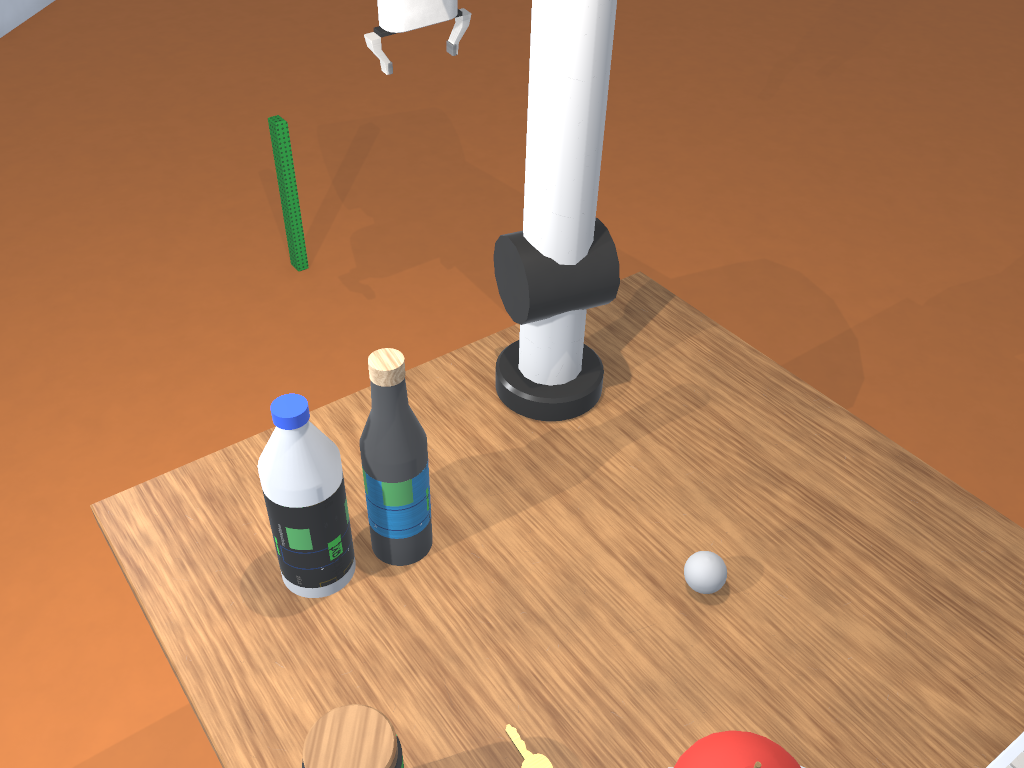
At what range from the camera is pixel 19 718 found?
144.5 centimetres

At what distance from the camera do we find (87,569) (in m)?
1.67

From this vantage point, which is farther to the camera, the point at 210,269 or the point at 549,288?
the point at 210,269

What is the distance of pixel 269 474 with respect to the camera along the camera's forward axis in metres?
0.76

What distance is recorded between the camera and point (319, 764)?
607mm

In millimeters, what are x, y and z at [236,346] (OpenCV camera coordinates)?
(-652, -89, 2174)

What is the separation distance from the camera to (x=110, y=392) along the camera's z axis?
204.0 centimetres

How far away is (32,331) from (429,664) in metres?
1.80

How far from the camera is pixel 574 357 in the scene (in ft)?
3.37

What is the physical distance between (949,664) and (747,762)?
52.0 centimetres

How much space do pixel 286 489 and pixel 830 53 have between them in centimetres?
357.7

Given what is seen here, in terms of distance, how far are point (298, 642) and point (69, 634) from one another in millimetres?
954

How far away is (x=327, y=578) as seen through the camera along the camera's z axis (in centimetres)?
84.2

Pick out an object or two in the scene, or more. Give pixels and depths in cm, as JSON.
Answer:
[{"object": "ball", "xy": [705, 572], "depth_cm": 84.3}]

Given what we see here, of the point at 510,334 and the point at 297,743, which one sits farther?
the point at 510,334

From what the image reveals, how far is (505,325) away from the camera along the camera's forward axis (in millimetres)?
2259

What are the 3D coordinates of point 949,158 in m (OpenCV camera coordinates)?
(1.429, -0.737, 3.003)

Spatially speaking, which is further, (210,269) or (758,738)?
(210,269)
